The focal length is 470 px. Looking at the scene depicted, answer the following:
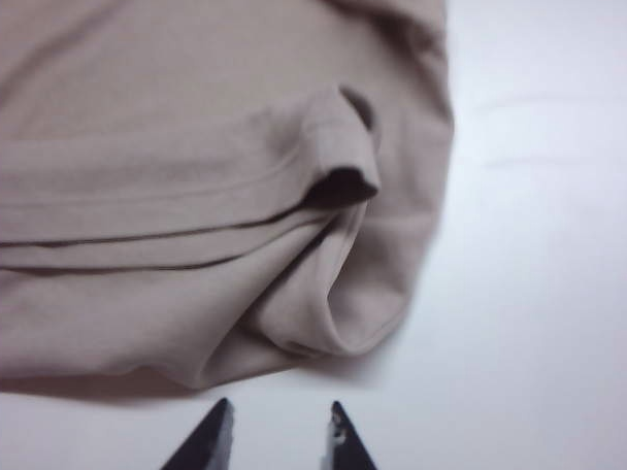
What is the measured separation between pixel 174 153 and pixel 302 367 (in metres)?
0.12

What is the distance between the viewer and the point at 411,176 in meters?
0.22

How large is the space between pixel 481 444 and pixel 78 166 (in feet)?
0.75

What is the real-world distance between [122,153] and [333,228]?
0.408 feet

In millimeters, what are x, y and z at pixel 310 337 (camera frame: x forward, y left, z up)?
(182, 1, -40)

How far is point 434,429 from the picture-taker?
189 millimetres

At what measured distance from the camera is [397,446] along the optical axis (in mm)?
190

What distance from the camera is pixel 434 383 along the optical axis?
0.19 meters

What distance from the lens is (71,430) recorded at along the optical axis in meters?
0.23

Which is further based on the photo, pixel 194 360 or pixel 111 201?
pixel 111 201

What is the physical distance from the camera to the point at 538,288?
0.634 feet

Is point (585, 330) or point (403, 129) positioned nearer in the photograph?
point (585, 330)

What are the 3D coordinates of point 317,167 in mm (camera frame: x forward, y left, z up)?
(170, -1, 25)

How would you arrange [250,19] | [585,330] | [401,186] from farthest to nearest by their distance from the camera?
[250,19]
[401,186]
[585,330]

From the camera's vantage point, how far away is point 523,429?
0.594 feet

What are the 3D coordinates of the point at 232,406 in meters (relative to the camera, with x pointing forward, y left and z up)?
(0.211, 0.036, -0.076)

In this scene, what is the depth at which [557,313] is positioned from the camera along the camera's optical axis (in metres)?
0.19

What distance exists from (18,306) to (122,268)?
0.07 m

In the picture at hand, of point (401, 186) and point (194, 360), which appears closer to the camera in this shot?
point (194, 360)

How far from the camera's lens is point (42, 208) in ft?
0.80

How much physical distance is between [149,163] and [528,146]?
18.3cm

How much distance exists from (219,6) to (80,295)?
0.591 feet

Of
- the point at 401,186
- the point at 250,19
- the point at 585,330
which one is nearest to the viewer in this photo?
the point at 585,330
